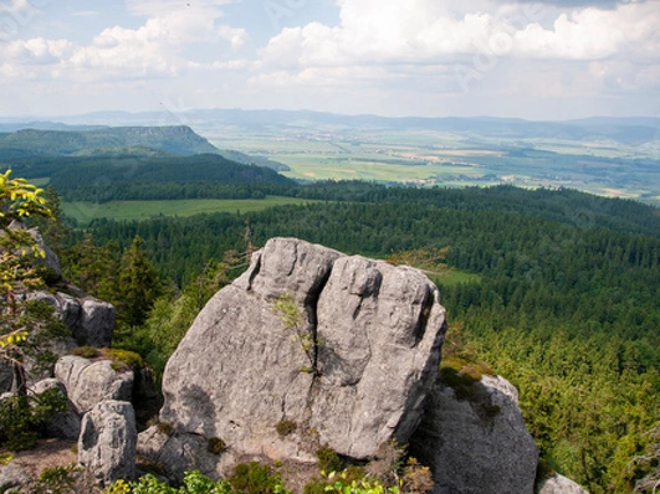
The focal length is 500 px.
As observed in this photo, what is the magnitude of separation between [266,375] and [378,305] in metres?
8.26

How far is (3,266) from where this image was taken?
51.3 feet

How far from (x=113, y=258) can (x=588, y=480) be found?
6322cm

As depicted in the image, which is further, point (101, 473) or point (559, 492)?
point (559, 492)

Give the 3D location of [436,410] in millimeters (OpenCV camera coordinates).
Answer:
(7440, 11412, 35028)

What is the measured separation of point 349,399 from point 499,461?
12.3 metres

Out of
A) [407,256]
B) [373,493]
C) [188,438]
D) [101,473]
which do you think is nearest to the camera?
[373,493]

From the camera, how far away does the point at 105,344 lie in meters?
39.4

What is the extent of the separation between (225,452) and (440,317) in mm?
15187

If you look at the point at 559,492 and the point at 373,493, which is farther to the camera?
the point at 559,492

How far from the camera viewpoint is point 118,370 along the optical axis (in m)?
31.9

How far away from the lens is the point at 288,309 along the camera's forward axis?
30463mm

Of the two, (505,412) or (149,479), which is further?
(505,412)

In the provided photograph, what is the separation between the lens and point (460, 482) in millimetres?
33807

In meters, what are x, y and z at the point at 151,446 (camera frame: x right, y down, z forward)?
(-10.72, 11.95, 29.65)

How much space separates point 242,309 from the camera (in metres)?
32.6

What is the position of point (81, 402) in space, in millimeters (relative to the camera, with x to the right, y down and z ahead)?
(-15260, 9583, 30295)

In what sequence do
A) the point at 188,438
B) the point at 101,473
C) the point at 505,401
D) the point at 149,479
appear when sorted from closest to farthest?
the point at 149,479 < the point at 101,473 < the point at 188,438 < the point at 505,401

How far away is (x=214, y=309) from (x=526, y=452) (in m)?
23.6

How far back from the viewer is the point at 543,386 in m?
50.1

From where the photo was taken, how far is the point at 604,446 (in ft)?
170

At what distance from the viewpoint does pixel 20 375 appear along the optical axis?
85.0 ft

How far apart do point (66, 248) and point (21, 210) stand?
64494mm
